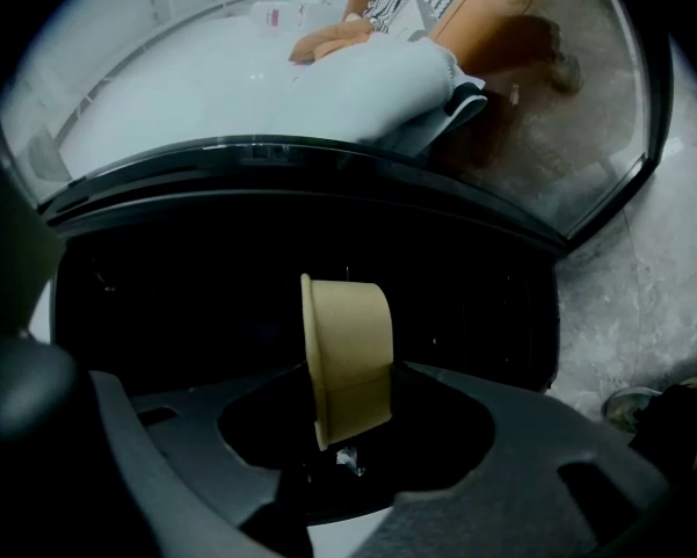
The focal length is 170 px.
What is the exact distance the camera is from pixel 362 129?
126 mm

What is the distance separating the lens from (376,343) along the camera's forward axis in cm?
9.2

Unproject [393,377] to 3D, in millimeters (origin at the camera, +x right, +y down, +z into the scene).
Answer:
(25, 56, 90)

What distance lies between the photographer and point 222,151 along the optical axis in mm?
81

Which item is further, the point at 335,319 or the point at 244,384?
the point at 335,319

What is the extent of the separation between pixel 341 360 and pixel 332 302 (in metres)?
0.030

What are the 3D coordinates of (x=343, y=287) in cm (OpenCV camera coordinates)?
(-0.3, 0.5, 10.0)

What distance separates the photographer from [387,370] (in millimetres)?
90

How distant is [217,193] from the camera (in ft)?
0.283

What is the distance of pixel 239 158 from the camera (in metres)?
0.085

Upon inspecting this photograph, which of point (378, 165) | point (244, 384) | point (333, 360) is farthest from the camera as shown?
point (378, 165)

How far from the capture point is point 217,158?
0.081 m

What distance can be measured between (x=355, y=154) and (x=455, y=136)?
0.444 feet

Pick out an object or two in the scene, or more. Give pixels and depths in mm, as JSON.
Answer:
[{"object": "tan container", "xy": [350, 361], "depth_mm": 84}]

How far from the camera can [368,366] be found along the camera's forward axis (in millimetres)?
87

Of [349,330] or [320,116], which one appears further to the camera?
[320,116]

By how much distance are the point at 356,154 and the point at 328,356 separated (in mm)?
125

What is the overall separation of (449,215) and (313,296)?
129mm
